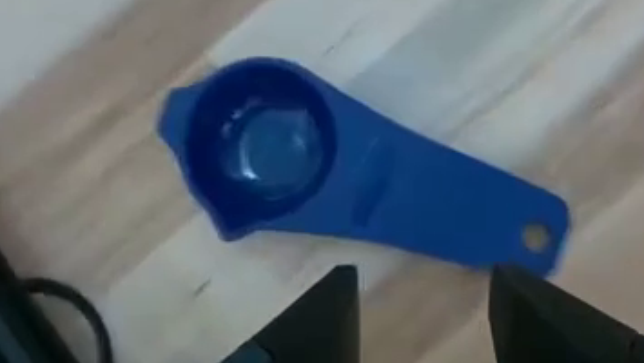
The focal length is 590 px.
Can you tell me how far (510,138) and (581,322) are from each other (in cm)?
12.4

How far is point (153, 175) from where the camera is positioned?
215mm

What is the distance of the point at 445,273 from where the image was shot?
0.632 ft

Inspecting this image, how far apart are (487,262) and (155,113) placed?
127 millimetres

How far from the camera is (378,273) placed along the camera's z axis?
19.7cm

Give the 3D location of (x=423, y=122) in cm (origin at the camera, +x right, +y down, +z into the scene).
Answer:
(3.5, -2.0, 19.8)

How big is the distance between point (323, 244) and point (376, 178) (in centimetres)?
3.5

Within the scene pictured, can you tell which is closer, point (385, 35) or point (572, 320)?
point (572, 320)

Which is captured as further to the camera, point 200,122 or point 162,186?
point 162,186

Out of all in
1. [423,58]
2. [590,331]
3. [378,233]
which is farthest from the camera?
[423,58]

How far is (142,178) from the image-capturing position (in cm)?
21.6

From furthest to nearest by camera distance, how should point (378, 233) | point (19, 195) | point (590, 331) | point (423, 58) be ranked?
point (19, 195) → point (423, 58) → point (378, 233) → point (590, 331)

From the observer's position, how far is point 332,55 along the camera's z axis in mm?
206

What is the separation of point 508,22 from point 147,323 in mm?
163

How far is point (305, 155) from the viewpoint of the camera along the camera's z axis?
19.9 centimetres

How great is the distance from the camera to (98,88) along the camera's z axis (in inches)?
8.74

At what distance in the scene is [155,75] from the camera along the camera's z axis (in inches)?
8.59

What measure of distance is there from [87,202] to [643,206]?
0.19 metres

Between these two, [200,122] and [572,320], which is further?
[200,122]

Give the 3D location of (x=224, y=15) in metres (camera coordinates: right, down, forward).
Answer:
(-0.035, -0.060, 0.215)

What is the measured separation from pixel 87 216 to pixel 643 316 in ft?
0.63

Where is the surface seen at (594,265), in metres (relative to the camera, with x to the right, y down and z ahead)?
(0.089, 0.027, 0.184)

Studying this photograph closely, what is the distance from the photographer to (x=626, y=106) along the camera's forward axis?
0.19 meters
